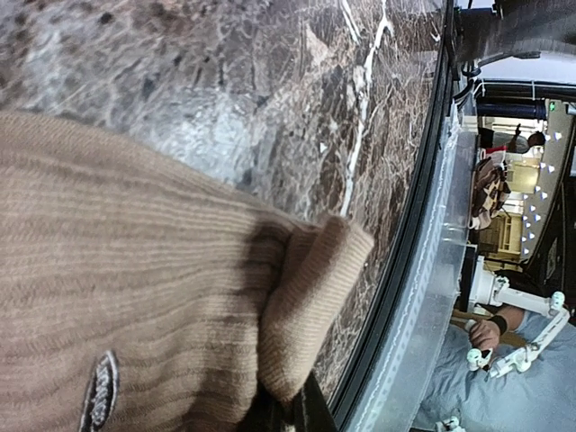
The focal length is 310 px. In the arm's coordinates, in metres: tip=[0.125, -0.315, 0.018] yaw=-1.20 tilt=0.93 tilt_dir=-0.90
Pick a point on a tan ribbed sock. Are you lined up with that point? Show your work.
Tan ribbed sock: at (135, 269)
Spot straight below the gripper: (268, 371)
Error right in the picture: about -0.041 m
Error up in the picture: about 0.050 m
Picture right, in the arm's axes = (cos(yaw), sin(yaw)) = (cos(-1.20), sin(-1.20)) = (0.362, -0.932)
Picture up, in the arm's axes = (-sin(yaw), cos(yaw)) = (0.932, 0.362)
Move = error right * picture right + error up * picture up = -0.041 * (0.362, -0.932) + 0.050 * (0.932, 0.362) = (0.032, 0.056) m
Target = tip + move = (0.125, -0.315) + (0.032, 0.056) = (0.157, -0.259) m
Length of the move = sqrt(0.032^2 + 0.056^2) = 0.064 m
Lined up (within 0.02 m)? 0.064 >= 0.02, so no
